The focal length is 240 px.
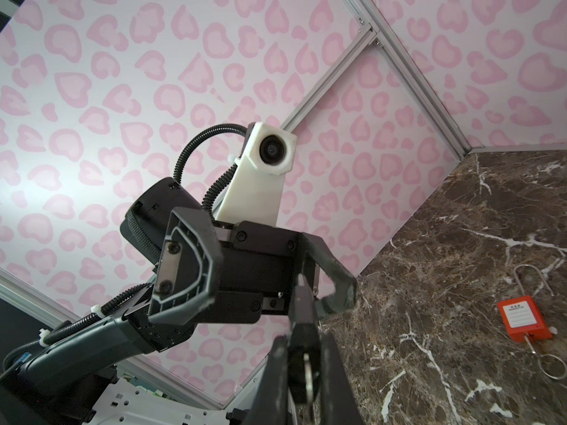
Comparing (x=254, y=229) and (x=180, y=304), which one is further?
(x=254, y=229)

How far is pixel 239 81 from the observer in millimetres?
593

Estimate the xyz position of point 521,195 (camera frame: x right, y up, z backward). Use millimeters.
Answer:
(440, 30, -405)

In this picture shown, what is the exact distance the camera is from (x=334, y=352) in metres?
0.078

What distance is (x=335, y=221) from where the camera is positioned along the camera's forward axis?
0.681 meters

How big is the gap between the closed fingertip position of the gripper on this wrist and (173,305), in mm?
73

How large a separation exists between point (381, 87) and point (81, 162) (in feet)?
2.503

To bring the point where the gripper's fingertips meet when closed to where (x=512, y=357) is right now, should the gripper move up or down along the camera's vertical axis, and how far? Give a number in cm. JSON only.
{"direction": "down", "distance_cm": 12.1}

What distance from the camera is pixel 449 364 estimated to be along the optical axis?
0.330 metres

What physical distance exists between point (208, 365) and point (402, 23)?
986 millimetres

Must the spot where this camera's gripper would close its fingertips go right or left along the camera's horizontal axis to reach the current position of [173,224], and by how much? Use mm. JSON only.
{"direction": "left", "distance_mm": 75}

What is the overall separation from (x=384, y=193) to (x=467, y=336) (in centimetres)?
40.9

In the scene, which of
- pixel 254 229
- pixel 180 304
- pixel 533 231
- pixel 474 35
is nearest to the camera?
pixel 180 304

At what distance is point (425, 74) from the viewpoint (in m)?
0.573

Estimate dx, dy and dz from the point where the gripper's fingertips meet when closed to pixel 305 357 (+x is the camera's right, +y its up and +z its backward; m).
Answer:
(0.001, 0.007, 0.018)

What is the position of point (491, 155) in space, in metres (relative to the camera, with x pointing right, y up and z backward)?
(0.492, 0.127, -0.526)

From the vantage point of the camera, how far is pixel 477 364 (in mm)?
303

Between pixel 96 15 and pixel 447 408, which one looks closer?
pixel 447 408

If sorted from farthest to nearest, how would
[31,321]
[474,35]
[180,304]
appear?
[31,321] → [474,35] → [180,304]

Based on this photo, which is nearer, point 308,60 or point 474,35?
point 474,35

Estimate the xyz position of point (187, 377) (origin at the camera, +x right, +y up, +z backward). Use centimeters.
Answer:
(-28.0, -45.4, -72.4)

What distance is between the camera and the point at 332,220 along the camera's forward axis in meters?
0.679

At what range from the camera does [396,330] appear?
1.423 ft

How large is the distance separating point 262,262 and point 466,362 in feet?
1.118

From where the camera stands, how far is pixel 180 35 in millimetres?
568

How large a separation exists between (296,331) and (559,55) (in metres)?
0.567

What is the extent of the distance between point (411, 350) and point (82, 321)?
479 mm
